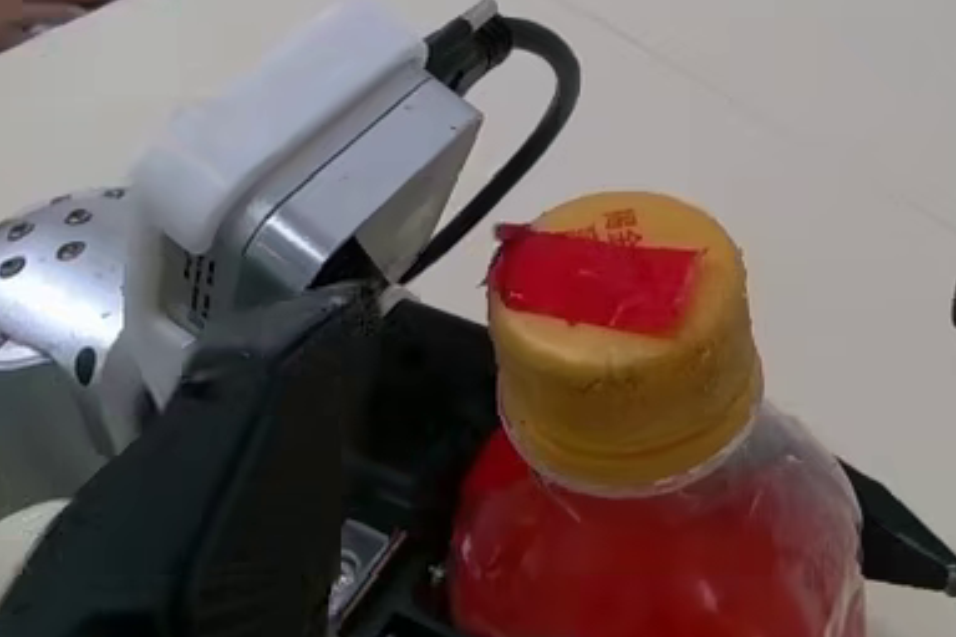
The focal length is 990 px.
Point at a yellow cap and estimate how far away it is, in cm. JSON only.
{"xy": [611, 409], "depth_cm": 10.3}
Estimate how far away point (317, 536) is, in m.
0.080
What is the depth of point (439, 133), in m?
0.134
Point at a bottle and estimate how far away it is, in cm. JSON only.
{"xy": [720, 566], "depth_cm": 12.3}
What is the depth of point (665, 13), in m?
0.485
